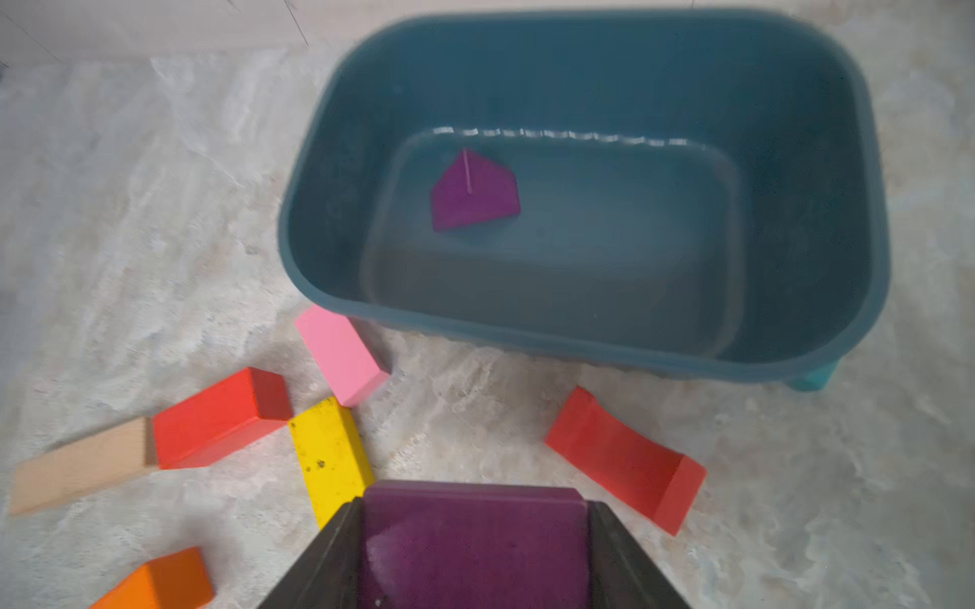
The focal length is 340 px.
Q1. Given a 3 centimetres finger opening, is the purple cube at pixel (475, 191) narrow enough?
A1. No.

Q2. With respect to the teal oblong plastic storage bin at pixel (692, 252), is the purple brick at pixel (475, 546) on the right or the left as seen in the photo?
A2. Left.

Q3. If the purple cube at pixel (475, 191) is the reference, is the purple brick at pixel (475, 546) closer to the camera or farther away?
A3. Closer.

Q4. relative to the purple cube at pixel (475, 191), is the teal oblong plastic storage bin at pixel (692, 252) left or right in the picture?
A4. Right.

Q5. From where the camera sits, is the teal oblong plastic storage bin at pixel (692, 252) farther or closer than the purple brick at pixel (475, 546)?
A5. Farther.

